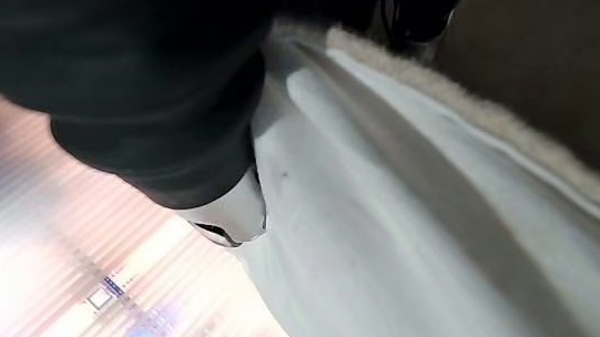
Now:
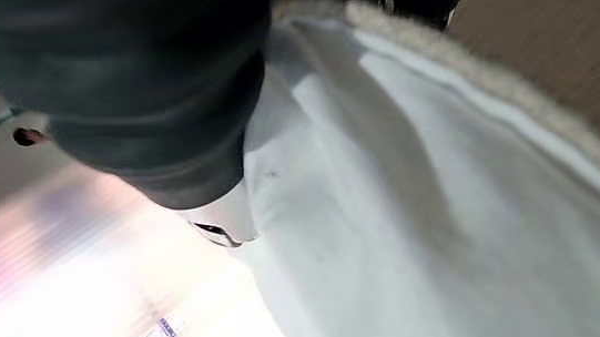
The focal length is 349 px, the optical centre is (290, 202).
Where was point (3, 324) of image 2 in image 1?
out of view
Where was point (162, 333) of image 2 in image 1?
[108, 291]
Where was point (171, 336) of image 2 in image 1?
[118, 294]
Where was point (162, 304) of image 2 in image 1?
[104, 262]
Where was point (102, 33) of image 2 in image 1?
moved
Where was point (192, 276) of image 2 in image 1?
[135, 230]
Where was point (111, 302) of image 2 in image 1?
[44, 263]
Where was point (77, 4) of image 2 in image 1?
moved
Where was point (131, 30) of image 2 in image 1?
moved
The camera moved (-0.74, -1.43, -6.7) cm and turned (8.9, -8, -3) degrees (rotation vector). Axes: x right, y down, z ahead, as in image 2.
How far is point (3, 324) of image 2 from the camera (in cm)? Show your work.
In image 1: out of view, so can't triangulate
Estimated depth ≈ 135.6 cm
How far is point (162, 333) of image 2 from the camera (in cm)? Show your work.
In image 1: (108, 291)
Lens distortion: small
Without the rotation = (108, 291) rotated by (-8.9, 8, 3) degrees = (153, 335)
Disparity in x = 153 - 162 = -9 px, too small to triangulate
Estimated depth ≈ 133.3 cm
